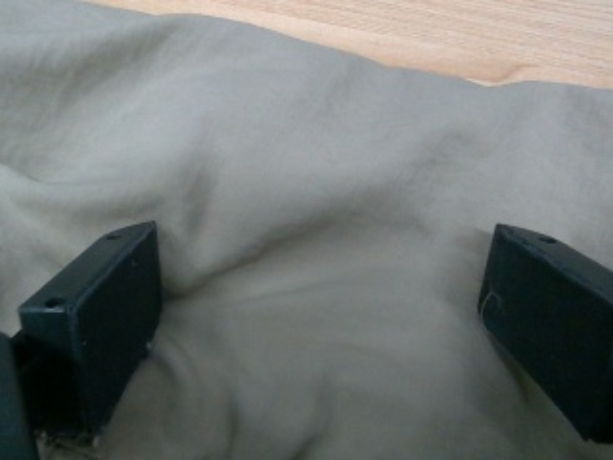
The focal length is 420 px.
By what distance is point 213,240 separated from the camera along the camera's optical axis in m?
0.087

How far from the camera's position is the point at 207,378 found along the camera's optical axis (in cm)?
7.9

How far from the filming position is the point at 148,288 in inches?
3.13

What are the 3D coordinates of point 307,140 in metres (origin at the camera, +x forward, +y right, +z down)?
(0.096, 0.000, -0.020)

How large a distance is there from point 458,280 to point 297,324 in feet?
0.116

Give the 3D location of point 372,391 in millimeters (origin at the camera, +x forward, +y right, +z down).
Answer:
(78, 12, 30)

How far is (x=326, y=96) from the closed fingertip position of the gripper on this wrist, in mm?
43

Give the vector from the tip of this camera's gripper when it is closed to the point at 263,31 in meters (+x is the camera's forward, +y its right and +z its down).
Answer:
(0.012, -0.014, -0.066)

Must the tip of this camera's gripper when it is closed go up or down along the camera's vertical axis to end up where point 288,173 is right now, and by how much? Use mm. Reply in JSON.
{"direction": "up", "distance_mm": 19}

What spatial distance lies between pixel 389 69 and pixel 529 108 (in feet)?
0.130

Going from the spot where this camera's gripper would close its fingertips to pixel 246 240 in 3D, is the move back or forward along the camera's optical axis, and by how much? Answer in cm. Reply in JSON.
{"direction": "back", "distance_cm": 2.6}

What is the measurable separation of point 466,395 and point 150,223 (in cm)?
7.0

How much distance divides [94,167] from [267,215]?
4.0 centimetres

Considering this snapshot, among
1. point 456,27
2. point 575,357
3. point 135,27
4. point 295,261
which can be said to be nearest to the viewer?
point 575,357

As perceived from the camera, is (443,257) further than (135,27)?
No

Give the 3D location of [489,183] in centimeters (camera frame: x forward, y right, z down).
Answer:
(9.8, 4.2, -1.1)

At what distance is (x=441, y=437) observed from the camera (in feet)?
0.249

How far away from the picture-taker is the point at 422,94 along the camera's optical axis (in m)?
0.118

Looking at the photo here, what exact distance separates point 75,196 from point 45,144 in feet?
0.065

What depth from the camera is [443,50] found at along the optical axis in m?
0.158

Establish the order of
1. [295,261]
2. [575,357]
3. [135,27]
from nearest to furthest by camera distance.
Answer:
1. [575,357]
2. [295,261]
3. [135,27]

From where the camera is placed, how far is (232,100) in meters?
0.108

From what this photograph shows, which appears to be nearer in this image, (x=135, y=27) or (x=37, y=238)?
(x=37, y=238)

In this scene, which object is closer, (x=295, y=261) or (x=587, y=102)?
(x=295, y=261)

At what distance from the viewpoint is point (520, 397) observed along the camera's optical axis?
0.081 metres

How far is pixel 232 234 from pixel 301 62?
0.060 m

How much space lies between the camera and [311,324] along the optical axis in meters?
0.084
